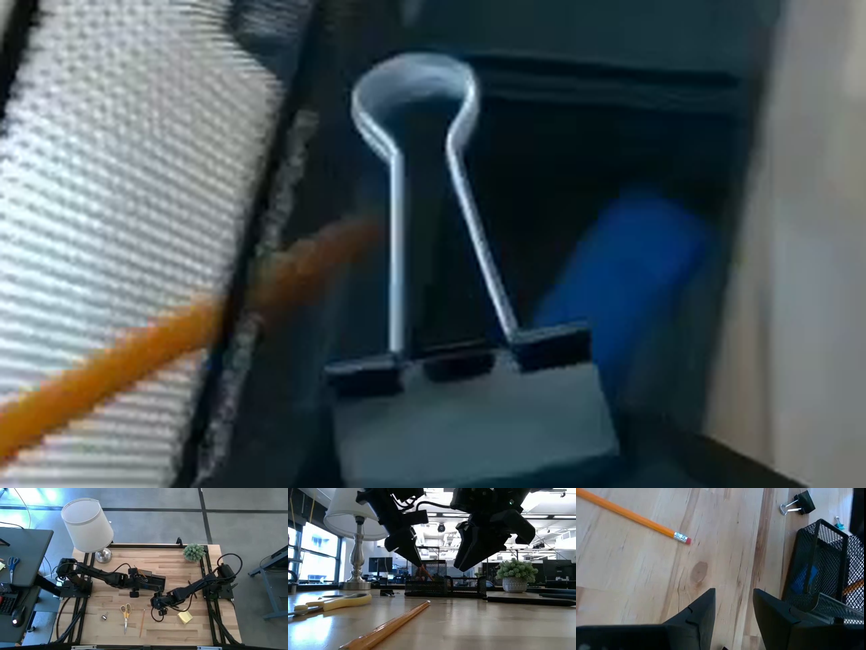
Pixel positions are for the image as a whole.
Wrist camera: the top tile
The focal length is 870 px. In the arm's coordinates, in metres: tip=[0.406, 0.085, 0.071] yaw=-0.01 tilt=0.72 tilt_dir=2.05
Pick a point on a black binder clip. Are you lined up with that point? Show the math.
Black binder clip: pixel (465, 427)
Going straight down, the gripper lands at: (490, 453)
Gap right in the picture ~ 0.000 m
Gap up in the picture ~ 0.002 m
Picture right, in the arm's axes = (cos(yaw), sin(yaw)) = (cos(-0.01), sin(-0.01)) = (1.000, -0.010)
Picture up, in the arm's axes = (-sin(yaw), cos(yaw)) = (0.010, 1.000)
Move = gap right * picture right + gap up * picture up = 0.000 * (1.000, -0.010) + 0.002 * (0.010, 1.000) = (0.000, 0.002) m
New position = tip + move = (0.406, 0.085) + (0.000, 0.002) = (0.406, 0.087) m
Length of the move = sqrt(0.000**2 + 0.002**2) = 0.002 m
Lined up (within 0.02 m)? 0.002 < 0.02, so yes
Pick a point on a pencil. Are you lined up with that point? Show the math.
Pencil: pixel (6, 443)
Going straight down, the gripper lands at: (490, 453)
Gap right in the picture ~ -0.063 m
Gap up in the picture ~ 0.002 m
Picture right, in the arm's axes = (cos(yaw), sin(yaw)) = (cos(-0.01), sin(-0.01)) = (1.000, -0.010)
Picture up, in the arm's axes = (-sin(yaw), cos(yaw)) = (0.010, 1.000)
Move = gap right * picture right + gap up * picture up = -0.063 * (1.000, -0.010) + 0.002 * (0.010, 1.000) = (-0.063, 0.003) m
New position = tip + move = (0.406, 0.085) + (-0.063, 0.003) = (0.343, 0.088) m
Length of the move = sqrt((-0.063)**2 + 0.003**2) = 0.063 m
Lined up (within 0.02 m)? 0.063 >= 0.02, so no
